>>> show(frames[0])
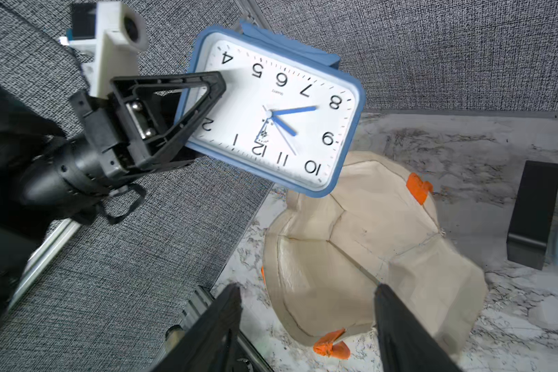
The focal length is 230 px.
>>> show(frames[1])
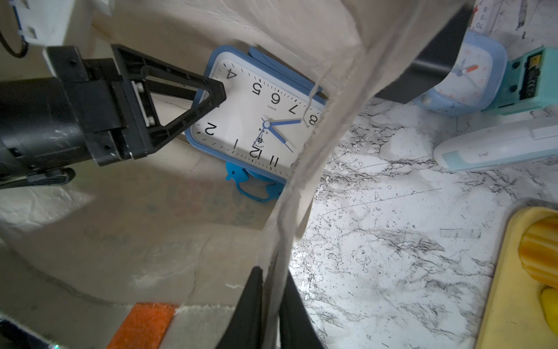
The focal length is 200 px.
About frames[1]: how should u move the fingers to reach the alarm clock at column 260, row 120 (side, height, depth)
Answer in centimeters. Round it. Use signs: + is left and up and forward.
1, 4, 13

